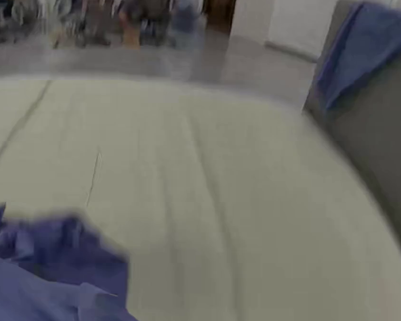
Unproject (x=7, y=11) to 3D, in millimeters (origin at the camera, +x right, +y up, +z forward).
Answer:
(-2661, 2591, 3194)

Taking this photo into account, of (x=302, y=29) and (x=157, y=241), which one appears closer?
(x=157, y=241)

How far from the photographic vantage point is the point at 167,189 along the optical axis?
0.472 metres

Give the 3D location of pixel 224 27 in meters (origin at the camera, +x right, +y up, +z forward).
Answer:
(0.784, 3.330, 6.522)

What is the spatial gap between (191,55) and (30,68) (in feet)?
6.946

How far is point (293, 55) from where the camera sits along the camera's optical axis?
6.895m

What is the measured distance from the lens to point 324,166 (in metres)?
0.721

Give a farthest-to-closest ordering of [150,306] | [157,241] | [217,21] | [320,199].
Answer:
[217,21]
[320,199]
[157,241]
[150,306]

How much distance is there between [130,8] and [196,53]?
43.60 inches

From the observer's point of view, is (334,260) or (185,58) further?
(185,58)

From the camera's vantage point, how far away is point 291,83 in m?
3.998

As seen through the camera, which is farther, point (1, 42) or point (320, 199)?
point (1, 42)

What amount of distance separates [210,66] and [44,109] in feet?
10.160

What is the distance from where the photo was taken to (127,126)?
0.632 metres

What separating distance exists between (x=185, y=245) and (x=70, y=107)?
507 millimetres

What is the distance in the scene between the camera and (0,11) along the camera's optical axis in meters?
3.094

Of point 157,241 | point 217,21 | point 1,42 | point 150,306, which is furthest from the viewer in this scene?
point 217,21

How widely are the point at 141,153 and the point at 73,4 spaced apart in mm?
3442

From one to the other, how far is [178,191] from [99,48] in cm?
350.7

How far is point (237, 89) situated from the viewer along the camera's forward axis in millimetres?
2909

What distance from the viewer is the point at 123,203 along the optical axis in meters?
0.417

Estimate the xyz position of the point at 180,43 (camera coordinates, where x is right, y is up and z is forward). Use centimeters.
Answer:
(-21.5, 194.3, 435.6)

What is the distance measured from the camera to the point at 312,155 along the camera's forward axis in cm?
75.5
